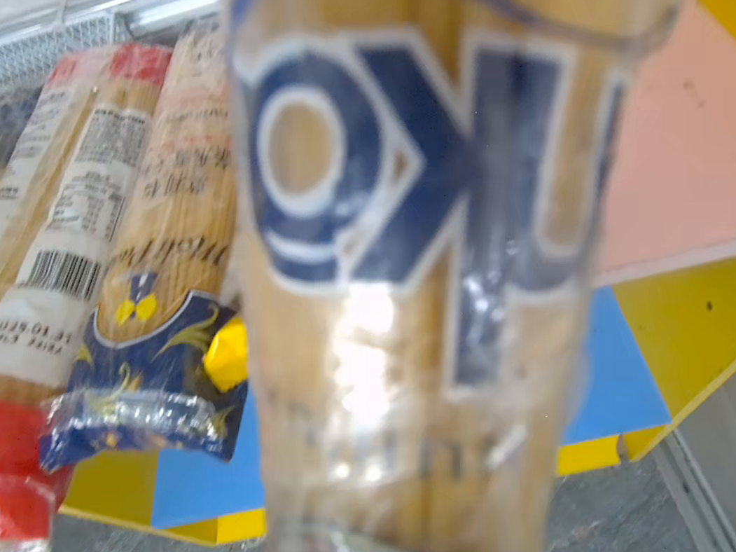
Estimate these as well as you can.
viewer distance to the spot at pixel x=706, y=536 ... 0.469 m
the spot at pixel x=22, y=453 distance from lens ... 0.181 m
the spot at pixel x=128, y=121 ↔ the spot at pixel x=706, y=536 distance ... 0.624 m
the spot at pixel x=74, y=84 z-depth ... 0.297 m
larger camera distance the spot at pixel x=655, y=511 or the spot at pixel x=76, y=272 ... The spot at pixel x=655, y=511
